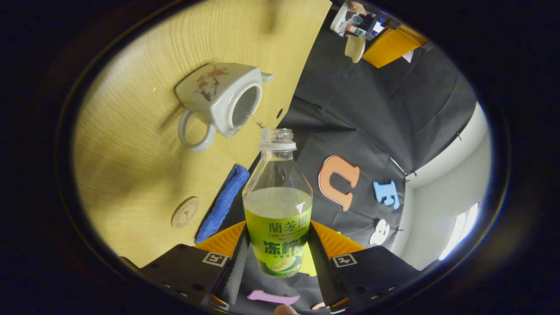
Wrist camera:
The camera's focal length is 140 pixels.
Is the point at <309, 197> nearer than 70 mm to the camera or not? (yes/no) no
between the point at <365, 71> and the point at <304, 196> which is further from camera the point at <365, 71>
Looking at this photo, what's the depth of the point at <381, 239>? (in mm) approximately 733 mm
